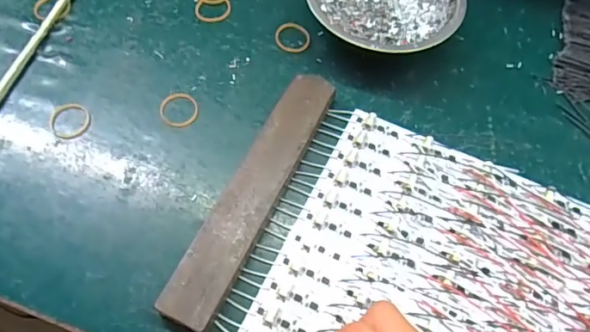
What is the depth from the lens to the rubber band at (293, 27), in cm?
40.2
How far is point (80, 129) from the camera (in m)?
0.358
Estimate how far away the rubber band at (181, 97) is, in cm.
36.5
